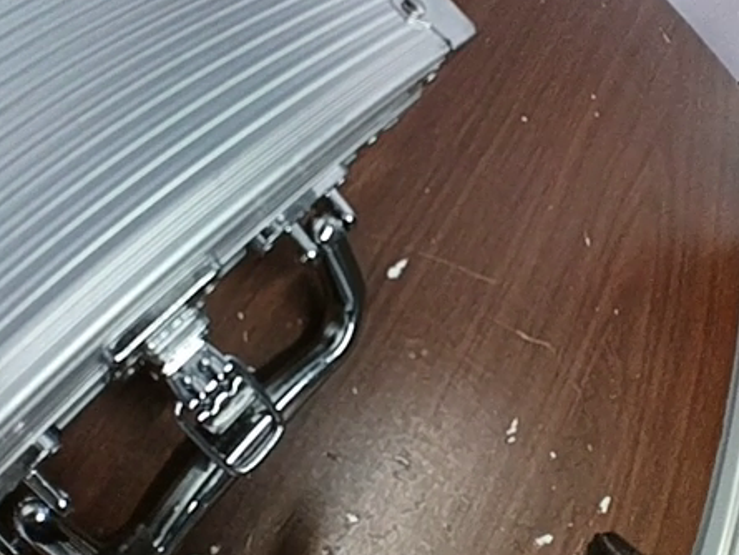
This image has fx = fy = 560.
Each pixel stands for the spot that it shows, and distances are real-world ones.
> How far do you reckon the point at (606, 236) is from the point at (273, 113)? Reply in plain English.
Straight line: 7.0 inches.
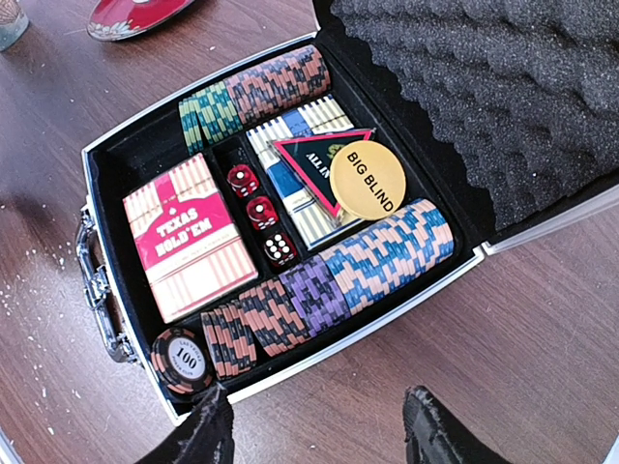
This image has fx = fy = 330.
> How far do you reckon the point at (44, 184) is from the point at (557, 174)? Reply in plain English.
Straight line: 14.5 inches.
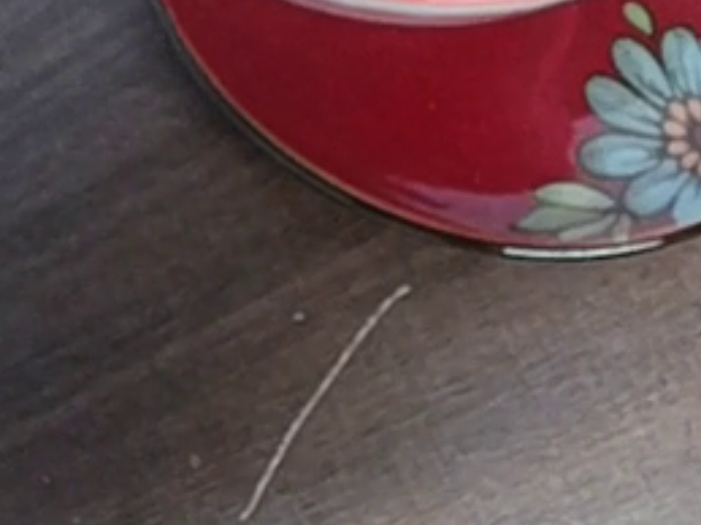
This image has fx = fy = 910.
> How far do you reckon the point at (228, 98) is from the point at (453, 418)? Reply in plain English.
Straight line: 2.9 inches.
